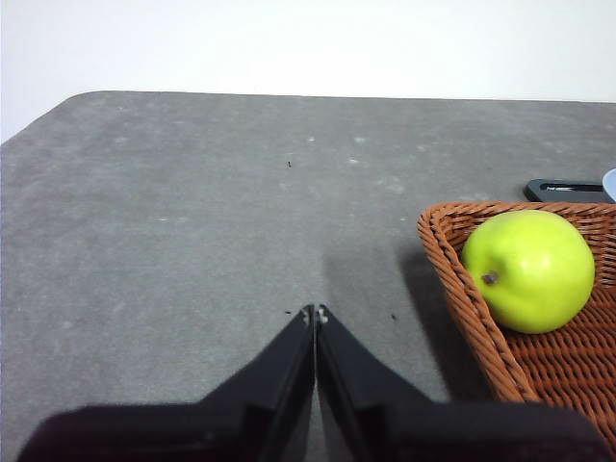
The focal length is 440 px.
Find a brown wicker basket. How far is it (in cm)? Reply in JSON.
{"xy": [563, 366], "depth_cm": 25.7}
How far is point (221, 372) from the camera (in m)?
0.260
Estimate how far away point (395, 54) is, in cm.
73.1
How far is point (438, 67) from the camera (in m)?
0.748
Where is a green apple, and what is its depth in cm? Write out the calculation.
Location: (529, 262)
Edges: (502, 213), (563, 323)
Apparent size = sqrt((563 - 502)**2 + (323 - 213)**2) = 126 px
Real size ~ 7.1 cm
Distance from the camera = focal length * real size / apparent size = 440 * 7.1 / 126 = 24.8 cm
